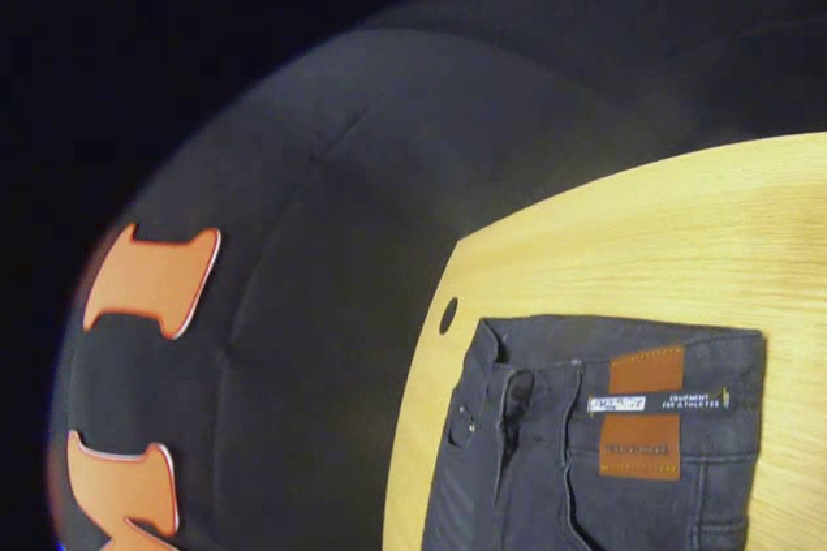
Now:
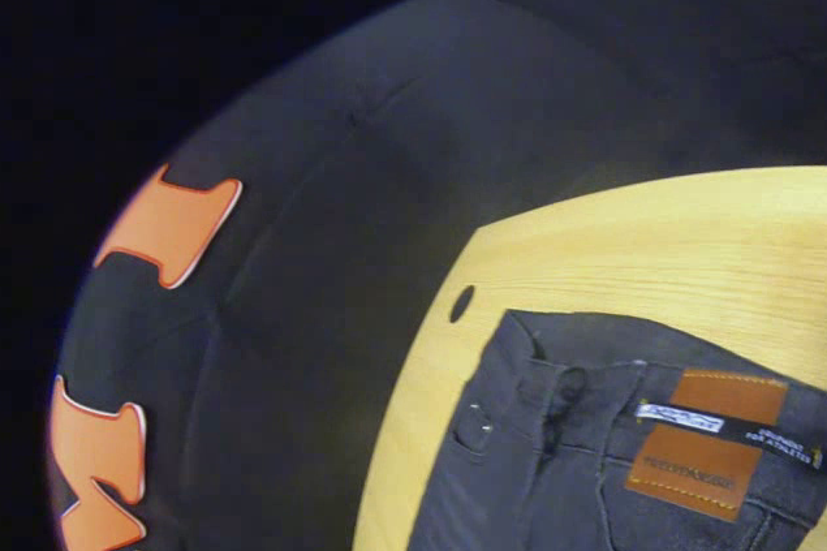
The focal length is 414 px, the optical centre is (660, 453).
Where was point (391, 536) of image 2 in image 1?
[409, 535]
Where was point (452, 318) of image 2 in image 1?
[441, 330]
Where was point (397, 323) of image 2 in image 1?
[395, 340]
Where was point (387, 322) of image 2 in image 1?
[385, 340]
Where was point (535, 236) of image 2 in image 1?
[502, 246]
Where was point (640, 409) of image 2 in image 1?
[589, 404]
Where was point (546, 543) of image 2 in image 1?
[524, 524]
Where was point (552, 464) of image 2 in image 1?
[515, 457]
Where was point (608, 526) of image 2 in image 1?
[566, 504]
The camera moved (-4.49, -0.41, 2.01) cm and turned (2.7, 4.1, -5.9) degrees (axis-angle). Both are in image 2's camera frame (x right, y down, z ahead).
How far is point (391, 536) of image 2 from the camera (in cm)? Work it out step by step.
Match in image 1: (409, 535)
Lens distortion: too large to triangulate
Depth: about 39.3 cm
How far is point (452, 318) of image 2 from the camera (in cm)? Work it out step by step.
Match in image 1: (441, 330)
Lens distortion: too large to triangulate
Depth: about 41.7 cm
